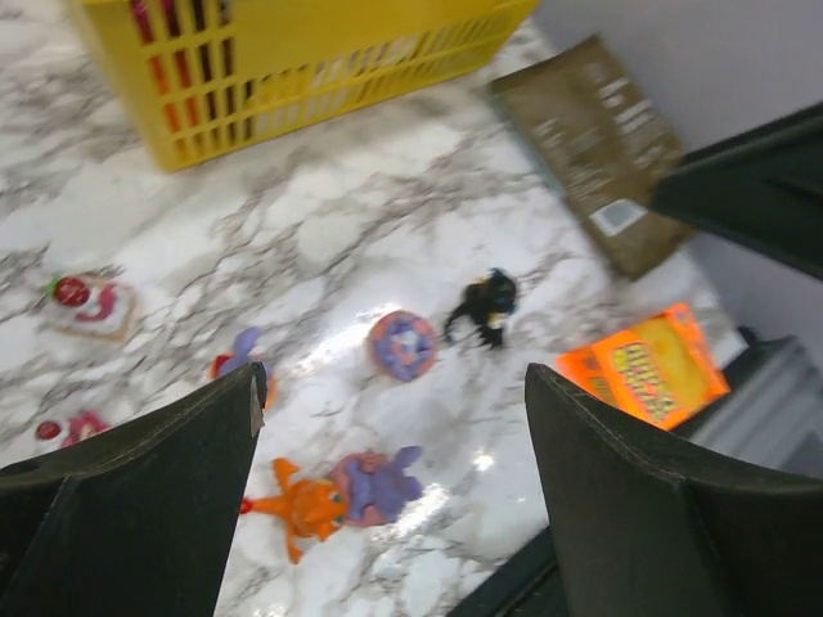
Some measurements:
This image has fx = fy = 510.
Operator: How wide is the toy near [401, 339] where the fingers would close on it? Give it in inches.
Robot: 2.4 in
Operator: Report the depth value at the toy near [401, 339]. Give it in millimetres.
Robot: 422 mm
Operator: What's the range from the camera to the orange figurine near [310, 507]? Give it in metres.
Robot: 0.349 m
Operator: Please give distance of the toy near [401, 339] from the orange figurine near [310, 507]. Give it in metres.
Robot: 0.148 m
